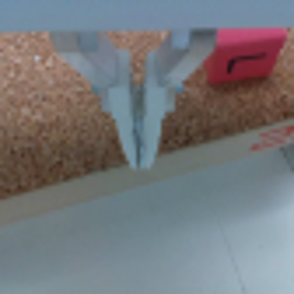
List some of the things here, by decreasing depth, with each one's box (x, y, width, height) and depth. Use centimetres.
- cork board: [0, 28, 294, 172]; 20.2 cm
- pink block: [203, 28, 84, 56]; 19.0 cm

